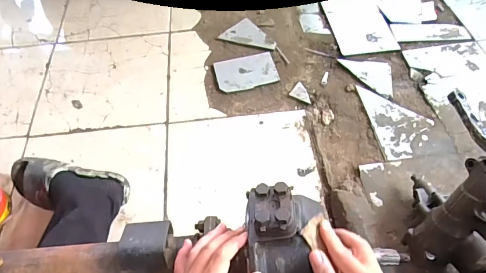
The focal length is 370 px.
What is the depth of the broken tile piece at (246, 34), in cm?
124.3
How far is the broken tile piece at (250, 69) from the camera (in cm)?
116.1
